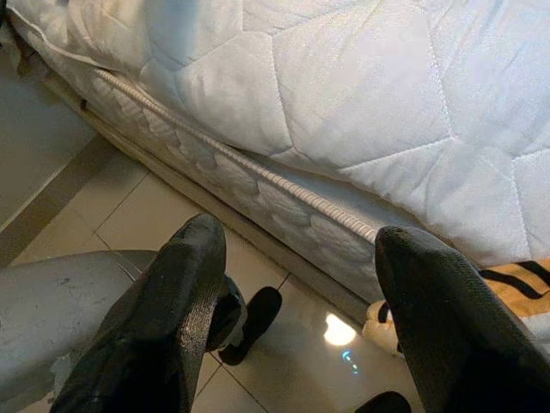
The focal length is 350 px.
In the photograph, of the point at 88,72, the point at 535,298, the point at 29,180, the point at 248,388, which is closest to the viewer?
the point at 535,298

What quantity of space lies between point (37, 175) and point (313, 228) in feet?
3.097

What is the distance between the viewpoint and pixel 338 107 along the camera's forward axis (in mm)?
240

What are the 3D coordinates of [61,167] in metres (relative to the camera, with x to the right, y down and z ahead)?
(-0.618, -0.113, 1.013)

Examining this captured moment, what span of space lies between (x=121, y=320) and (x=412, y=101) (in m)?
0.209

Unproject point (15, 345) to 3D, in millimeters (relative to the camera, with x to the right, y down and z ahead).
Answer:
(-143, 77, 195)

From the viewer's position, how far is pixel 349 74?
23.8cm

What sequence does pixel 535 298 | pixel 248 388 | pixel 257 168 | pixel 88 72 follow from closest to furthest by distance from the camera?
pixel 535 298 → pixel 257 168 → pixel 88 72 → pixel 248 388

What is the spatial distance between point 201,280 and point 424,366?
52 millimetres

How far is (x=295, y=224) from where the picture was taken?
15.61 inches

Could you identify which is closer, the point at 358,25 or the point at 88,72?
the point at 358,25

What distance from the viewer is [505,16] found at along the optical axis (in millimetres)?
202

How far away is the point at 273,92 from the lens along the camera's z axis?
27.0cm

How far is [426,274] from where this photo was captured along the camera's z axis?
0.240 ft

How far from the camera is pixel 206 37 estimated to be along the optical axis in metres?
0.309

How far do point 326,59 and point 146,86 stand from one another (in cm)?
22.7

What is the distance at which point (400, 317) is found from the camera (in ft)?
0.296

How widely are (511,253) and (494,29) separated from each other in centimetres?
12.9

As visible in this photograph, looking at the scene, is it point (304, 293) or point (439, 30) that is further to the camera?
point (304, 293)

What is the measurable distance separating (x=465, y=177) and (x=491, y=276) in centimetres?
5.7

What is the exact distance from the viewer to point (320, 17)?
0.257m

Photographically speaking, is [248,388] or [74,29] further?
[248,388]

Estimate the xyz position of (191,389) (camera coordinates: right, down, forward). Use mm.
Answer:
(-18, 39, 74)
